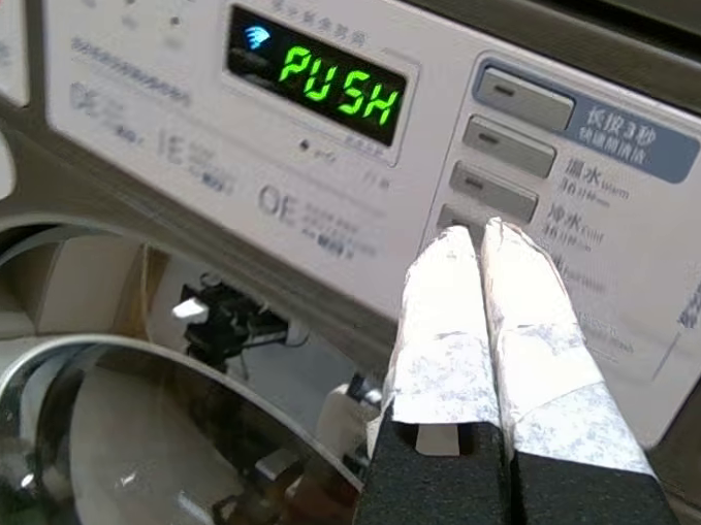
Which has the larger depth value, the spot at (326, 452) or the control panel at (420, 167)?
the spot at (326, 452)
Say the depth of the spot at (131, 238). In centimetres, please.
31.5 cm
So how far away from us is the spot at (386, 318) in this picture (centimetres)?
23.9 cm
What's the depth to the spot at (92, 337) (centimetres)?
38.4 cm
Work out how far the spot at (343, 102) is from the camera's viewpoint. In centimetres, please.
21.1 cm
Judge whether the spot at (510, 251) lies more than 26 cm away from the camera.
no
